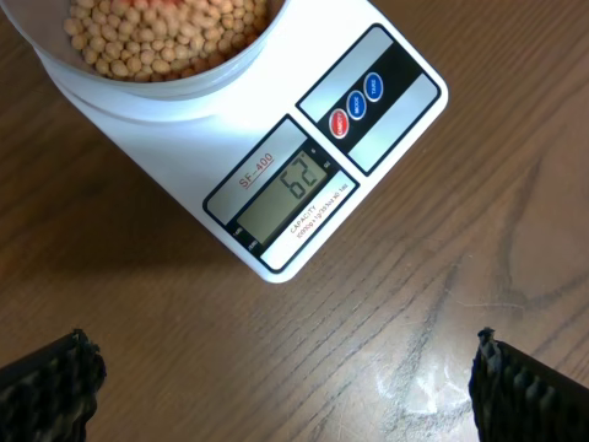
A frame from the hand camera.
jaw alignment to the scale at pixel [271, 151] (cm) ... left: 1.0 and up: 1.2
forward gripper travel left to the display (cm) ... 13.2
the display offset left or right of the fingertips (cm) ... right: 0.6
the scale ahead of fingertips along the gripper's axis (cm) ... 13.6
